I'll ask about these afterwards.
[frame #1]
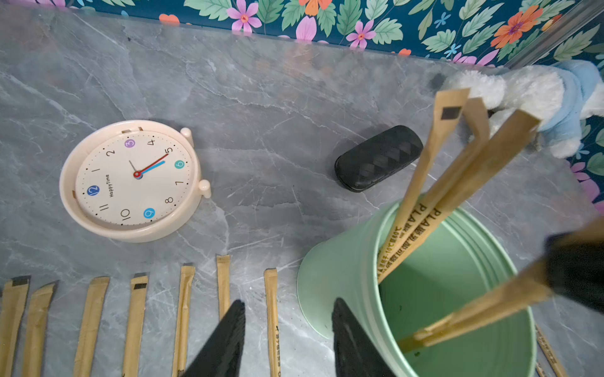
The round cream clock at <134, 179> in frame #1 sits 22.3 cm from the camera.
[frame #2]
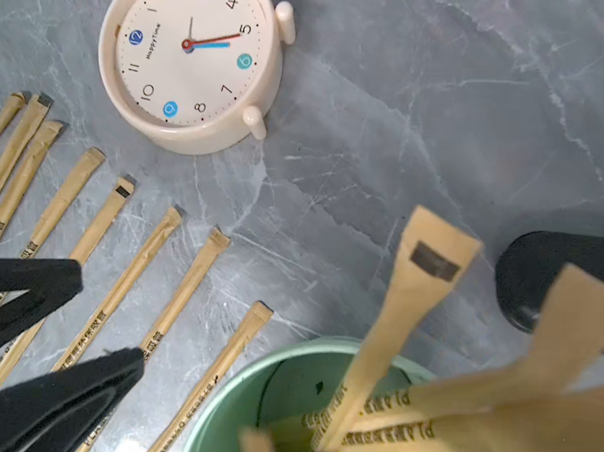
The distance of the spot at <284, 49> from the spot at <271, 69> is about 4.3 cm.
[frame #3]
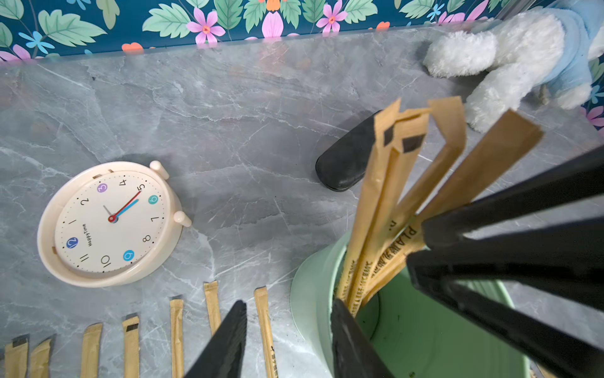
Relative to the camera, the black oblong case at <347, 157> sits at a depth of 28.0 cm.
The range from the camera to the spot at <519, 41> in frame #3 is 33.7 cm.
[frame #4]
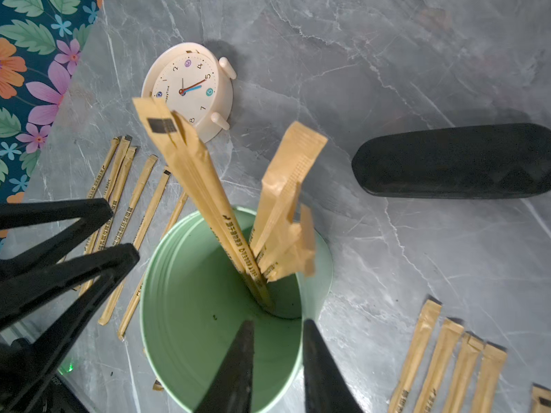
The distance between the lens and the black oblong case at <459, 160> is 20.3 cm.
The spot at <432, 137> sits 21.4 cm from the camera.
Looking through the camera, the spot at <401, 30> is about 26.3 cm away.
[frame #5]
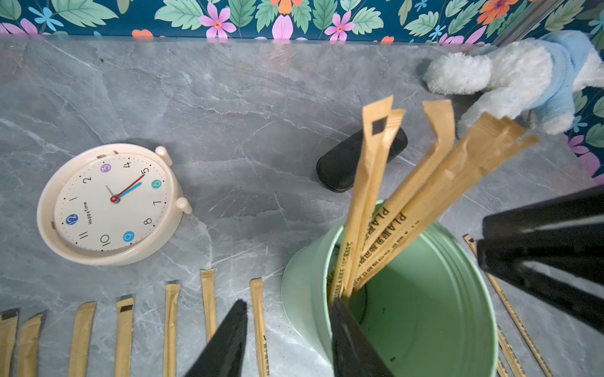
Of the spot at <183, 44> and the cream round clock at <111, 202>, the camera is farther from the spot at <183, 44>.
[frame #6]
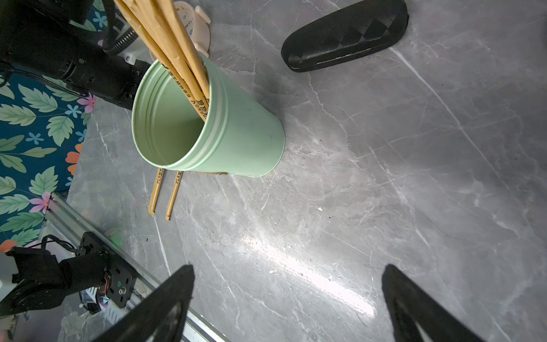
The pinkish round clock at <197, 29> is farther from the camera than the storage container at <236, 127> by 16.2 cm.
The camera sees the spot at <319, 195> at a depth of 27.1 cm.
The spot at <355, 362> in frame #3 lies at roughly 6.4 cm from the camera.
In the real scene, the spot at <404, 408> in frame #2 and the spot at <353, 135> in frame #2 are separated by 21.1 cm, point to point.
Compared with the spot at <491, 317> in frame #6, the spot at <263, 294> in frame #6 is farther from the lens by 9.1 cm.
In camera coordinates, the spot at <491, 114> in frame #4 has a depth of 23.1 cm.
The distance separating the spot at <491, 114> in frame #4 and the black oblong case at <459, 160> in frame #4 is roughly 7.8 cm.
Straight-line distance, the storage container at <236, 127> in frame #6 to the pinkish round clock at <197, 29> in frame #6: 27.8 cm.
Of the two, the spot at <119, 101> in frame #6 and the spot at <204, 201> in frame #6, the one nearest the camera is the spot at <119, 101> in frame #6.
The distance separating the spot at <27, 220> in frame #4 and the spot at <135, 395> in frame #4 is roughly 30.7 cm.
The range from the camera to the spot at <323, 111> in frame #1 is 35.8 cm.
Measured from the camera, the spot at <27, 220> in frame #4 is 12.0 cm away.
